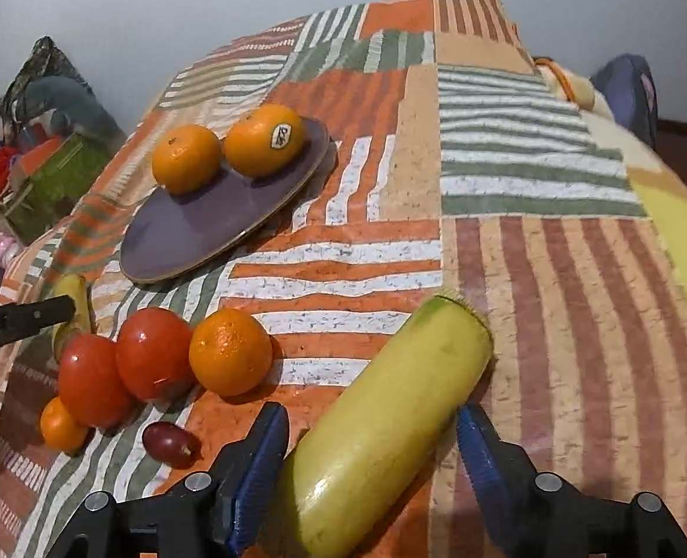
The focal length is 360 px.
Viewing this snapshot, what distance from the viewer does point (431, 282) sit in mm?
163

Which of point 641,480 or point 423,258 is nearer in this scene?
point 641,480

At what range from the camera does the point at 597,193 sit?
0.565ft

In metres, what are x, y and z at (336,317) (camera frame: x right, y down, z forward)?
(-0.003, 0.017, 0.162)

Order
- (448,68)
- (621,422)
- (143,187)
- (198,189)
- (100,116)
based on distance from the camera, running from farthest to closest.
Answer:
(100,116)
(143,187)
(448,68)
(198,189)
(621,422)

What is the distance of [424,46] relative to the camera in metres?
0.397

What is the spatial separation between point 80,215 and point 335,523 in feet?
1.376

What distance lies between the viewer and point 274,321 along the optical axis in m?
0.170

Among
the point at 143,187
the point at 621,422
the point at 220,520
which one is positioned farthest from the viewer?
the point at 143,187

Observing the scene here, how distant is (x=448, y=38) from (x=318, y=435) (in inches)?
20.12

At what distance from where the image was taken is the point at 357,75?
0.384 m

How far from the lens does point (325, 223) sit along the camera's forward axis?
0.676ft

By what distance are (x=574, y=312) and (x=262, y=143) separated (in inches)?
8.53

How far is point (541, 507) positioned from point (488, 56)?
480mm

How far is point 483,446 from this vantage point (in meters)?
0.082

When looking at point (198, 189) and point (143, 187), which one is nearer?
point (198, 189)

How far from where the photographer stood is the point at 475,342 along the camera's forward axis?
0.116 meters

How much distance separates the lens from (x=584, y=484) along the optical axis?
8.9 centimetres

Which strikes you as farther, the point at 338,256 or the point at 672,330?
the point at 338,256

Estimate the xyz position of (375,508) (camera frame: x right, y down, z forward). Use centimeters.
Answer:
(0.9, 6.7, 9.2)

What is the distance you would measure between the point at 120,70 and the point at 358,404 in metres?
1.692

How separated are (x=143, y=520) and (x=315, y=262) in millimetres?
151

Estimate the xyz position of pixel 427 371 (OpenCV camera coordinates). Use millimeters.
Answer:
(26, 29, 109)
